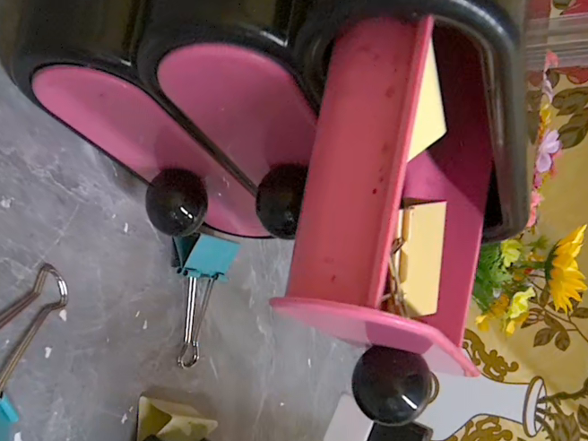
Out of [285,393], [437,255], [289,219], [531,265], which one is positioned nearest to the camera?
[289,219]

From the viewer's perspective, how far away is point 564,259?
1.809 ft

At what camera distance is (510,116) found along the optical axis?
21.1 centimetres

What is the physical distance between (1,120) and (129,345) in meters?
0.126

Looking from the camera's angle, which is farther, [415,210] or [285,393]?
[285,393]

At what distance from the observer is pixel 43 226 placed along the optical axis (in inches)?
10.03

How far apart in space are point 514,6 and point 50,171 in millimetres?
185

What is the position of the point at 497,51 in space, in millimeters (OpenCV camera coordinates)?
(54, -41, 183)

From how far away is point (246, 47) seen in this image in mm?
196

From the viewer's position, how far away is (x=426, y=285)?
286mm

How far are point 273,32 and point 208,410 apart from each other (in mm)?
263

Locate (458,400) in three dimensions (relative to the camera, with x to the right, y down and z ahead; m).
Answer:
(0.200, 0.212, 0.746)

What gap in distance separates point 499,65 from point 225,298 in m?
0.261

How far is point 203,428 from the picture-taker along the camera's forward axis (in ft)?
1.164

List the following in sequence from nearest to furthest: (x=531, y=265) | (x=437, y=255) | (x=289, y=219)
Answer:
(x=289, y=219), (x=437, y=255), (x=531, y=265)

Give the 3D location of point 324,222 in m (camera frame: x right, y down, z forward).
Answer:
(0.007, 0.002, 0.168)

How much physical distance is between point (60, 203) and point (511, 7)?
0.615 feet

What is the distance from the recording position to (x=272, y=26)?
0.195m

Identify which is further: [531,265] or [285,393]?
[531,265]

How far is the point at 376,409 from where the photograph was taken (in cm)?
22.7

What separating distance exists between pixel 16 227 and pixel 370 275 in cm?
15.8

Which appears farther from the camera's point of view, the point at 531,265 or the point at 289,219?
the point at 531,265

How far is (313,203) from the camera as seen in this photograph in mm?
173
